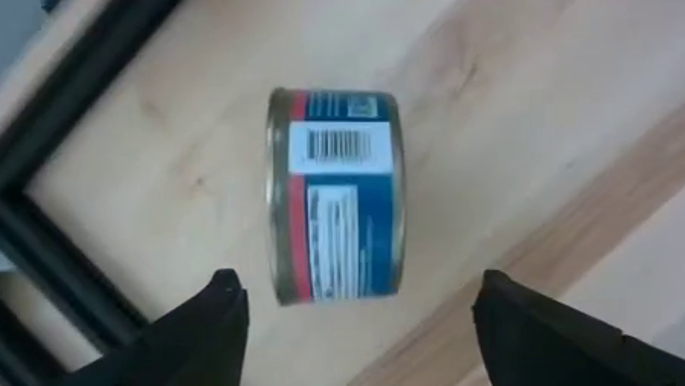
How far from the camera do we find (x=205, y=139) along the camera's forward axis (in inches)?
9.90

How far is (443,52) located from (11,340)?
10.48 inches

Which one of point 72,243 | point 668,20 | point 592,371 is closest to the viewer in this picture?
point 592,371

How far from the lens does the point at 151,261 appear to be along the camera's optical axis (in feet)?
0.84

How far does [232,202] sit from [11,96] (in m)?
0.13

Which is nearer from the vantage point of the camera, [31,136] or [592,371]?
[592,371]

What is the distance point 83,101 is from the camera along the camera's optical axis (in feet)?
0.80

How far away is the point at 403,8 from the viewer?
241 mm

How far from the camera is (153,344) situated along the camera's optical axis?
2.73 inches

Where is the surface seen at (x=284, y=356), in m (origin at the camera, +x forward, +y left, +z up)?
(0.253, 0.031, -0.085)

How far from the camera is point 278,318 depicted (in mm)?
252

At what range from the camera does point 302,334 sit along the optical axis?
25.2cm

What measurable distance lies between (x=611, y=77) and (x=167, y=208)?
0.23 metres

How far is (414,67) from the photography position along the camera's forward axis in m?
0.24

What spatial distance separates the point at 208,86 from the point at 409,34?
103 mm

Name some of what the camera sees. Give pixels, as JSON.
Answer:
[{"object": "blue-and-red tin", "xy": [337, 196]}]

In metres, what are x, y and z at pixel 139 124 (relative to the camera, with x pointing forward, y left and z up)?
(0.254, 0.106, 0.036)

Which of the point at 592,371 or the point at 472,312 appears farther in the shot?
the point at 472,312
